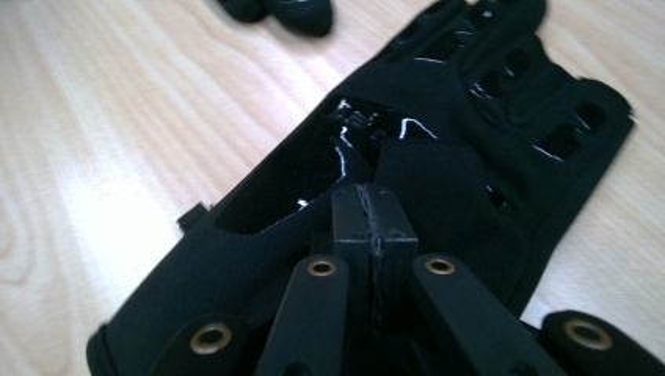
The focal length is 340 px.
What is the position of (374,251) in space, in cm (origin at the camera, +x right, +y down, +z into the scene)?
(0.9, 1.4, 7.4)

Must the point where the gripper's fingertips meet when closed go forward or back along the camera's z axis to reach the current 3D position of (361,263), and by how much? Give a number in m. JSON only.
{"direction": "back", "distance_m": 0.038}

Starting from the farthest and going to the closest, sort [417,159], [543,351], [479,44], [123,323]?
[479,44]
[417,159]
[123,323]
[543,351]

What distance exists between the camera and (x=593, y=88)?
13.1cm

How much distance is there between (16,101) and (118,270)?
3.91 inches

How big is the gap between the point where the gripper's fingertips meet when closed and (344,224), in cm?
3.4

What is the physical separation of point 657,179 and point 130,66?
0.22m

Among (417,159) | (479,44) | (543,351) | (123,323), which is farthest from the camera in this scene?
(479,44)

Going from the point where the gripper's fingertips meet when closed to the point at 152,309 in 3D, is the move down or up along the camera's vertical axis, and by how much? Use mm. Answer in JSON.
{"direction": "down", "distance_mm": 26}

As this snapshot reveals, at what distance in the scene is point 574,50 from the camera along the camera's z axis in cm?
15.2

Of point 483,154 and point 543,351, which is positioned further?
point 483,154

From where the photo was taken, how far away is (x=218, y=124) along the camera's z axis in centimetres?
14.1

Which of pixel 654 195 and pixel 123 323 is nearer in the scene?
pixel 123 323

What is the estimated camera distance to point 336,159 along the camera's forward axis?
11.2cm

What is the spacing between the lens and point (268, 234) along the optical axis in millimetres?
98

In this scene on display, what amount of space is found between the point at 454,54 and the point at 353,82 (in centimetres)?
4.5

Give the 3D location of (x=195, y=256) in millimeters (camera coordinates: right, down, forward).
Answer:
(-38, 19, 95)

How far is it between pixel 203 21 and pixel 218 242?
124 millimetres

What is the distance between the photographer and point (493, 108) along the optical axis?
0.408ft

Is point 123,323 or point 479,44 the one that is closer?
point 123,323

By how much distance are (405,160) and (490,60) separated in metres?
0.07

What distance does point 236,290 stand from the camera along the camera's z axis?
3.60 inches

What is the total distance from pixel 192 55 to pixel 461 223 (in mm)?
138

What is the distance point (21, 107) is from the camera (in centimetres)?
14.8

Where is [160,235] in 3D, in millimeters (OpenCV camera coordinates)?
(-61, 17, 122)

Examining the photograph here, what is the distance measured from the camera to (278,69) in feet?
0.50

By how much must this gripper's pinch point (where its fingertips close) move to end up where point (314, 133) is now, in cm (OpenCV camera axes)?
(-1.5, -2.5, 0.6)
